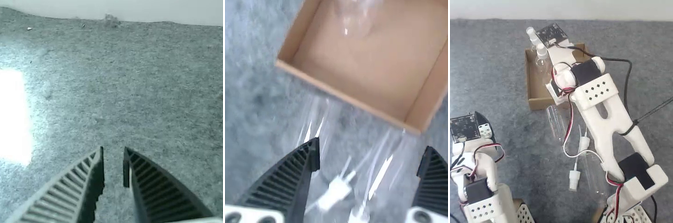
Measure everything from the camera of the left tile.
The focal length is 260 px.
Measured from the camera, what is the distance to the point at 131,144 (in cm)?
27.1

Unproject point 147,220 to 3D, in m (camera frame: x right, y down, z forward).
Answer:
(0.012, 0.036, 0.086)

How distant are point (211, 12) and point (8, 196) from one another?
0.394 metres

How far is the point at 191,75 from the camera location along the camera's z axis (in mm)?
341

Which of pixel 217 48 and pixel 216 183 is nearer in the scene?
pixel 216 183

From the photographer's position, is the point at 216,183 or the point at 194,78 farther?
the point at 194,78

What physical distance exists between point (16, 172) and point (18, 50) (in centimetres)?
25.0

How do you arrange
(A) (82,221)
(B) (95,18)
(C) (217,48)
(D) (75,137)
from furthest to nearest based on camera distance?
(B) (95,18) → (C) (217,48) → (D) (75,137) → (A) (82,221)

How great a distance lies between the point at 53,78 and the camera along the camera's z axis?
378mm

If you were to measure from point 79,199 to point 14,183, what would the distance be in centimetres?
19.1

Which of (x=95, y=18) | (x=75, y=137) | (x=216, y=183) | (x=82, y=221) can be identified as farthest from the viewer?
(x=95, y=18)

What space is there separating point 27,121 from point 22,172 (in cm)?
7.3

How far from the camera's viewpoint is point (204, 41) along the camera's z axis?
0.397 meters

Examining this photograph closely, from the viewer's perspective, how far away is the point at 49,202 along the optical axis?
0.092 m

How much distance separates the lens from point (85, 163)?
11.4 centimetres

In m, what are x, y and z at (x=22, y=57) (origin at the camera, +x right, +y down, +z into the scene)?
(-0.143, -0.087, 0.430)

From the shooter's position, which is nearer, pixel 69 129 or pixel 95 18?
pixel 69 129

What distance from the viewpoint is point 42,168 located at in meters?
0.267

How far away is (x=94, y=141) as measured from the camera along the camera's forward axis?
0.282m

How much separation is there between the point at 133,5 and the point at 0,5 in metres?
0.286

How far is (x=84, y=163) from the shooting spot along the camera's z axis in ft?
0.372

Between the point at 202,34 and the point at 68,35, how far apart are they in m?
0.229

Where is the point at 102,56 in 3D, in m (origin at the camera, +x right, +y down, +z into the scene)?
(-0.014, -0.086, 0.405)
